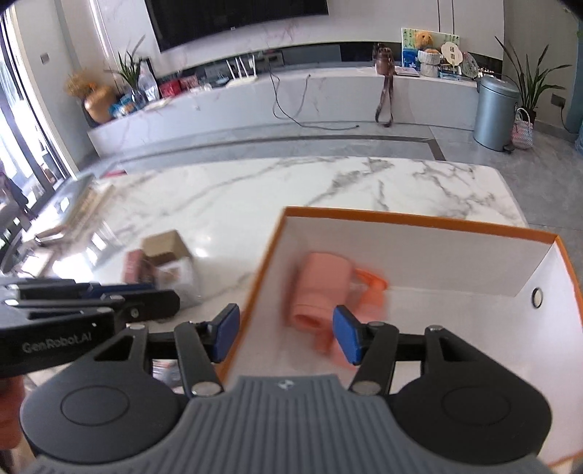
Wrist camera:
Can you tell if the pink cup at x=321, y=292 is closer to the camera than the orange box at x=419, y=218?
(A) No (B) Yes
A

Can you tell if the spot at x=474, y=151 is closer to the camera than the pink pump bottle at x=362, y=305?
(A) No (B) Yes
A

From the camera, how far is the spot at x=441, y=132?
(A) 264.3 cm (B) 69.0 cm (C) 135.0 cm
C

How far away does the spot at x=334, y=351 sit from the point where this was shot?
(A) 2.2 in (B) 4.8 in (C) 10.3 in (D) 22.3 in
C

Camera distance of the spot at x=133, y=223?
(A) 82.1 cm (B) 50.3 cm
B

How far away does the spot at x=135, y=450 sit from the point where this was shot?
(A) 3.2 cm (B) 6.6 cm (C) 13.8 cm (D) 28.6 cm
A

